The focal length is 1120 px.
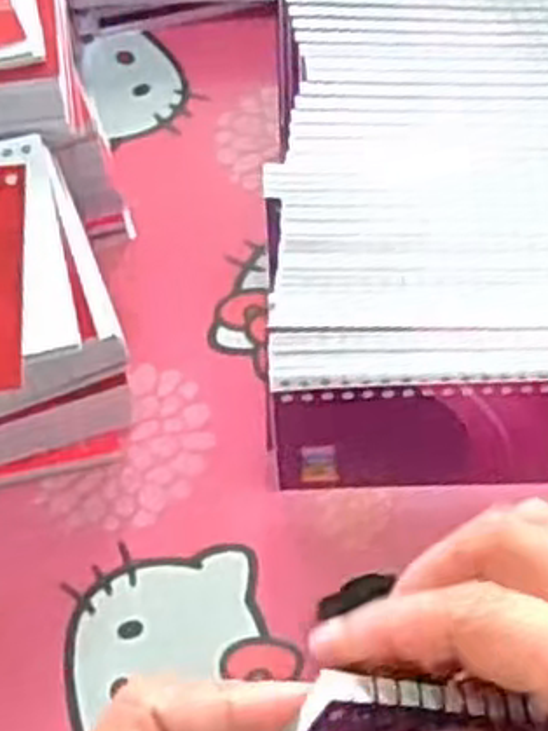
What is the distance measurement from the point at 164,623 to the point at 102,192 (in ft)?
0.54

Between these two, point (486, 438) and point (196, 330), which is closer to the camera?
point (486, 438)

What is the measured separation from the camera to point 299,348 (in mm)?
359

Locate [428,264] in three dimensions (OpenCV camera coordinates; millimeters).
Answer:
(52, -34, 373)

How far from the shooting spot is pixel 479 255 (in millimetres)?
374

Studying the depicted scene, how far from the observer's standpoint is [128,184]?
481mm

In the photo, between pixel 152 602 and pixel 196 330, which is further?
pixel 196 330

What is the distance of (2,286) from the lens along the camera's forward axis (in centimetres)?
35.8

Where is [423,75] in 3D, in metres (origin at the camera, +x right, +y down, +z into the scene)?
(0.056, -0.109, 0.409)

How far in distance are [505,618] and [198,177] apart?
11.22 inches

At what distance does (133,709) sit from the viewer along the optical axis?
0.27 metres

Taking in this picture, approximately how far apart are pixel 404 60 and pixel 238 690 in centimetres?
24.4

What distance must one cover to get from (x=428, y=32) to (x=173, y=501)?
201mm

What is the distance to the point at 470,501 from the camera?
16.39 inches

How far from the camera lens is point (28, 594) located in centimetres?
41.0

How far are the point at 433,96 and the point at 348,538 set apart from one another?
0.543 ft

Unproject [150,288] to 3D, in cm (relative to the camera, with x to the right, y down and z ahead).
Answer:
(-4.9, -3.2, 46.1)

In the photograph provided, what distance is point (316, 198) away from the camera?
1.255ft

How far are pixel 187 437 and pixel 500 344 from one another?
131 mm

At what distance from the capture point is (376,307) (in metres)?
0.36
